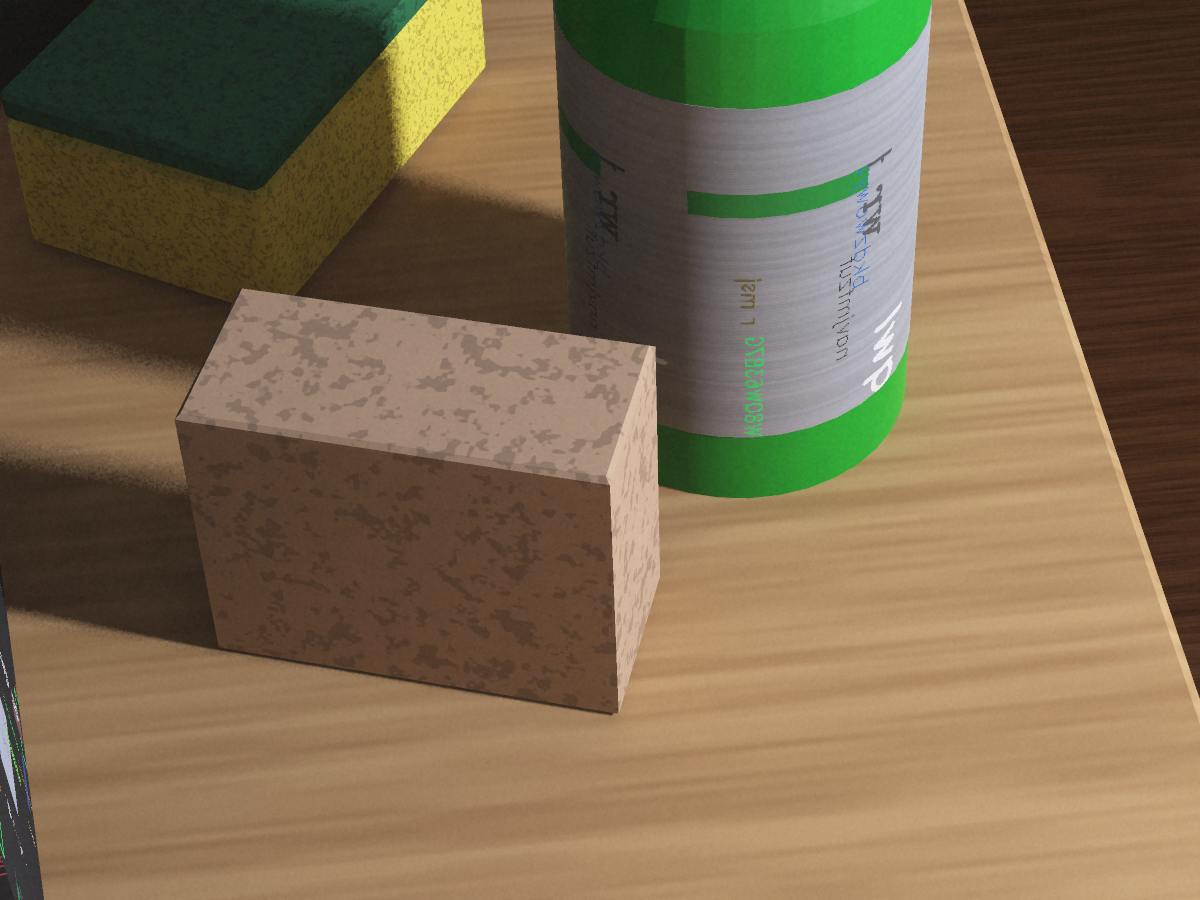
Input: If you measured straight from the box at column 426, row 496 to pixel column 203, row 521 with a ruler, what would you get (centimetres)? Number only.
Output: 4.0
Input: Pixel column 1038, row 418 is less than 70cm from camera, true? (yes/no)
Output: yes
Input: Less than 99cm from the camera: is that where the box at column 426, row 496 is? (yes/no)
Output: yes
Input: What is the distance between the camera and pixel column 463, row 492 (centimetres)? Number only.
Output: 41.4
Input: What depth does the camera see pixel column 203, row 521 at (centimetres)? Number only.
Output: 43.3
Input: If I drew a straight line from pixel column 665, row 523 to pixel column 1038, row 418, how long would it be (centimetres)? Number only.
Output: 7.2
